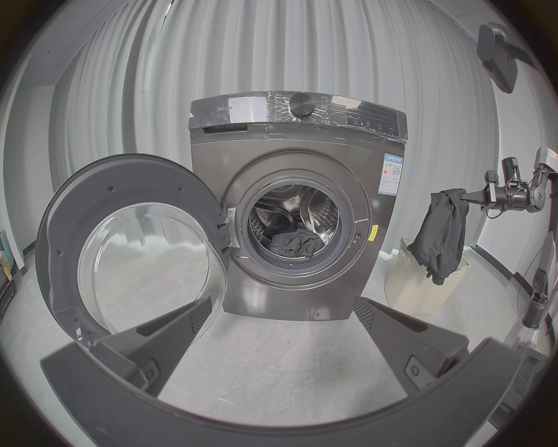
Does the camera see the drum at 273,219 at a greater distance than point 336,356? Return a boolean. True
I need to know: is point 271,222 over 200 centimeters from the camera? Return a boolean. False
